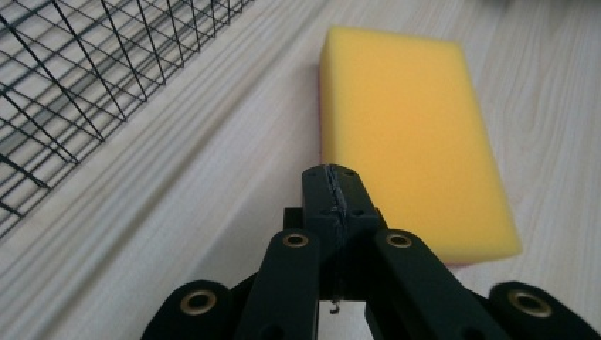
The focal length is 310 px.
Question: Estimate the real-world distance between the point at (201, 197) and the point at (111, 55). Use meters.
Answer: roughly 0.089 m

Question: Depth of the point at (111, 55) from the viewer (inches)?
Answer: Close to 6.0 in.

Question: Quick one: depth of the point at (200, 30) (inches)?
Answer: 6.7 in, roughly.

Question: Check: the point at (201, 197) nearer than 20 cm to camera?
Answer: yes

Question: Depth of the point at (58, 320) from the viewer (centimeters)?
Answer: About 10.8 cm.

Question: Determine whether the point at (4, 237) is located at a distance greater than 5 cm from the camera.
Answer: yes

